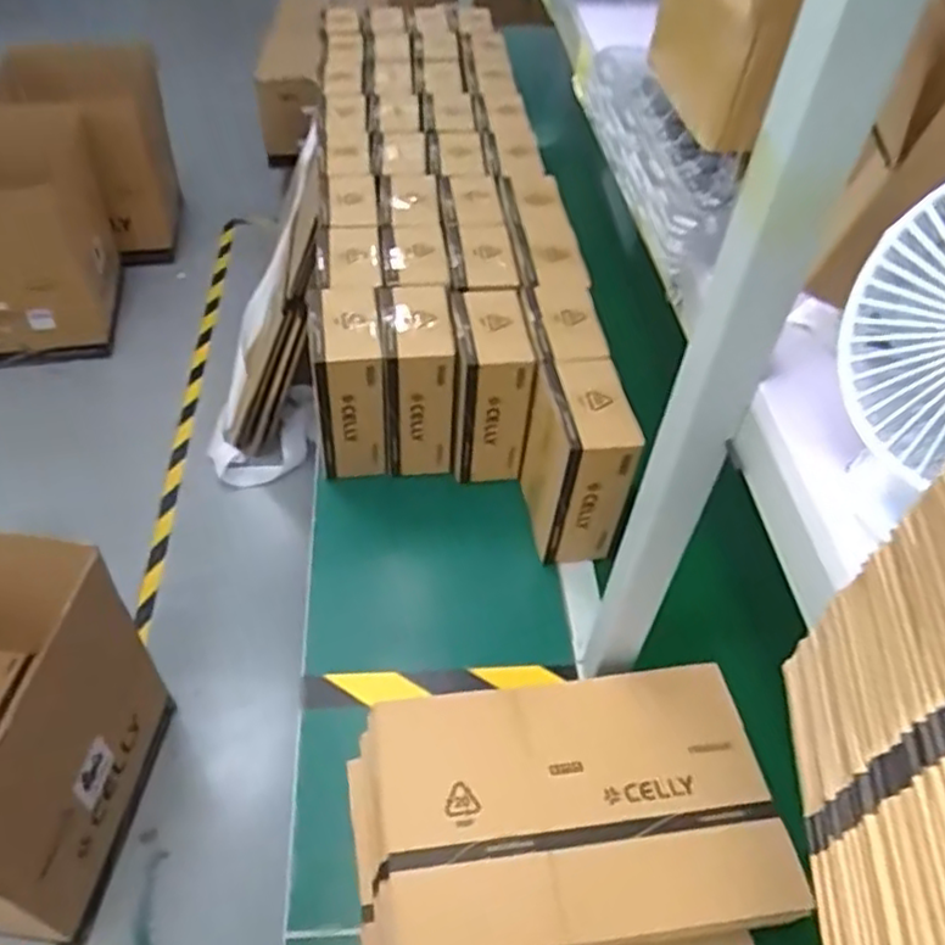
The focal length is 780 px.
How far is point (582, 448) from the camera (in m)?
0.869
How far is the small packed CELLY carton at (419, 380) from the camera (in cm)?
101.2
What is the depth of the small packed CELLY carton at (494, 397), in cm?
100.3
